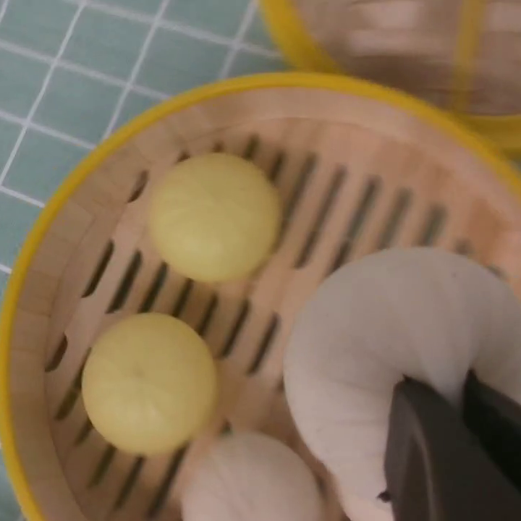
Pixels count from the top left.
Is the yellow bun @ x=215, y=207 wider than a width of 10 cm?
No.
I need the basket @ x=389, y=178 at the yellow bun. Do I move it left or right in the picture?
Left.
